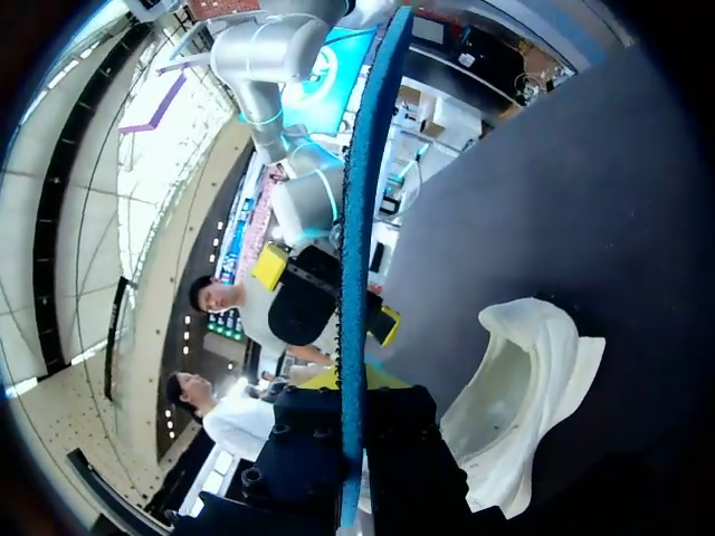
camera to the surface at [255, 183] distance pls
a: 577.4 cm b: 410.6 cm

a

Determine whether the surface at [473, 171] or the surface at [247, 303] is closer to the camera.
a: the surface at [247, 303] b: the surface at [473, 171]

b

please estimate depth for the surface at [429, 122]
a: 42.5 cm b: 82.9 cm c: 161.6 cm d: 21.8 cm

c

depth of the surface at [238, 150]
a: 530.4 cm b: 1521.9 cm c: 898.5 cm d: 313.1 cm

a

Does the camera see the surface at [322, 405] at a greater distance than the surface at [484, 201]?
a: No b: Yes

a

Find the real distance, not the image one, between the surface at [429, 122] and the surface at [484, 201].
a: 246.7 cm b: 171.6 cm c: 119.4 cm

b

